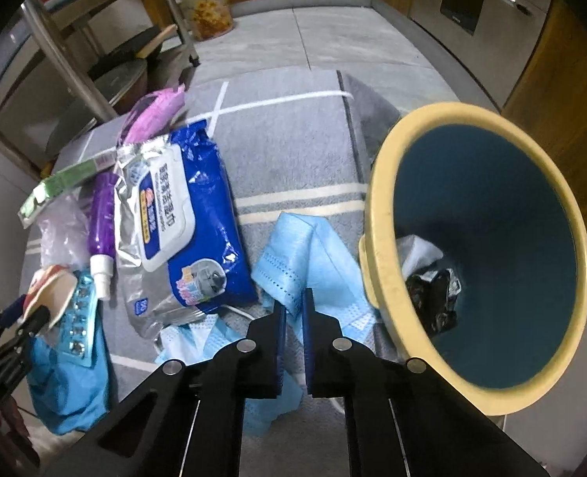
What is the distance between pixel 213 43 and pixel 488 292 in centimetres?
122.9

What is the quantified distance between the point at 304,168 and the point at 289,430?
19.0 centimetres

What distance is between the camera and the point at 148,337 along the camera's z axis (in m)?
0.138

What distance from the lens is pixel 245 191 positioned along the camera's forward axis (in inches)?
7.20

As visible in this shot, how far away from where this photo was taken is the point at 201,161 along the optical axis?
166 mm

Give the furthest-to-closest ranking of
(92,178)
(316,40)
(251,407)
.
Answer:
(316,40) > (92,178) > (251,407)

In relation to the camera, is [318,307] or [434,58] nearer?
[318,307]

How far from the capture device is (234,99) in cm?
22.6

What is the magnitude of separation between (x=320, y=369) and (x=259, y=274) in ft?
0.206

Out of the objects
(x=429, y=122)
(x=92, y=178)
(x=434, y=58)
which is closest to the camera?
(x=429, y=122)

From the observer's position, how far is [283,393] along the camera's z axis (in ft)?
0.376

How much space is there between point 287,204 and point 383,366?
129 millimetres

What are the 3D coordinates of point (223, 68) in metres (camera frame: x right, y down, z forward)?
(-0.237, -0.576, 0.643)

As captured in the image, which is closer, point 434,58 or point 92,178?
point 92,178

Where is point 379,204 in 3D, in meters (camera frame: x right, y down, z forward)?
(0.050, -0.020, 0.132)

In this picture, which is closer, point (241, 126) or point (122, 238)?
point (122, 238)

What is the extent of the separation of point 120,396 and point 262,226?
0.197 metres

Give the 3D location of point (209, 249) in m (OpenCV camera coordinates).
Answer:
(-0.049, 0.006, 0.136)

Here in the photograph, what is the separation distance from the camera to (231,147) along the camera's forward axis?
201 mm

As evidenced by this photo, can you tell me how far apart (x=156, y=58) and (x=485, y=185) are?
3.178 ft

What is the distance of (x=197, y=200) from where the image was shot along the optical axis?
149 millimetres

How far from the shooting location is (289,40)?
67.9 centimetres

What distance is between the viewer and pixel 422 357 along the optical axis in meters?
0.102
